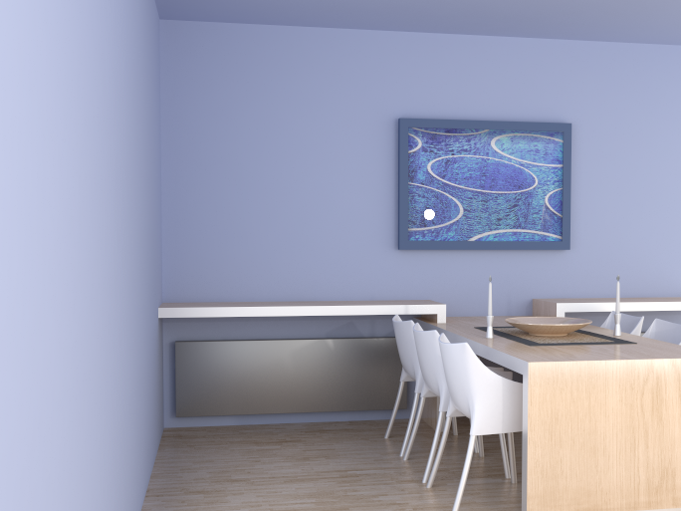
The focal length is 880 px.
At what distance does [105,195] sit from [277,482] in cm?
220

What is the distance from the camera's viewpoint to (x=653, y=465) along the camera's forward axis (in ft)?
13.0

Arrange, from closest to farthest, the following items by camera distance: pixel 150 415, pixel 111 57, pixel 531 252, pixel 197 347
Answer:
pixel 111 57 < pixel 150 415 < pixel 197 347 < pixel 531 252

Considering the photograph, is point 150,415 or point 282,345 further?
point 282,345

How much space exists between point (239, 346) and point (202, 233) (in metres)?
0.79

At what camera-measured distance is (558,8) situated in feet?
17.9

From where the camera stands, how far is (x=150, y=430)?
478 cm

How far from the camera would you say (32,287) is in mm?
1753

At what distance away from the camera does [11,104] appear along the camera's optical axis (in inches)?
62.9

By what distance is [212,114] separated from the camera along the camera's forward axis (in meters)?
5.97

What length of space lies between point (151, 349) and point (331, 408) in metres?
1.57

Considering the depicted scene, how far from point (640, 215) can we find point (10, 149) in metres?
5.57

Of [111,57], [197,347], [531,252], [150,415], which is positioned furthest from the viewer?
[531,252]

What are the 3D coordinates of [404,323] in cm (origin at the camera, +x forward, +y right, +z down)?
(518, 38, 40)

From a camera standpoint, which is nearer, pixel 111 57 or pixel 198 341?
pixel 111 57

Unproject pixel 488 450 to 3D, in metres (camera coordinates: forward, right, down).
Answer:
(5.21, 0.88, 1.17)

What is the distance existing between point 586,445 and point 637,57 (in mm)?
3541

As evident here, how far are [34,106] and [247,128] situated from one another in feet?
13.9

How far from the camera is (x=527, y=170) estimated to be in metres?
6.20

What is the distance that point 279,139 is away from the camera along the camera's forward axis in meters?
6.03

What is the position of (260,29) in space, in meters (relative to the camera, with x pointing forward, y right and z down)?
(6.00, -0.53, -1.51)

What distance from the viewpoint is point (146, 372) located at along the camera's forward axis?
14.9ft

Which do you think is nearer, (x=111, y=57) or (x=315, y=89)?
(x=111, y=57)
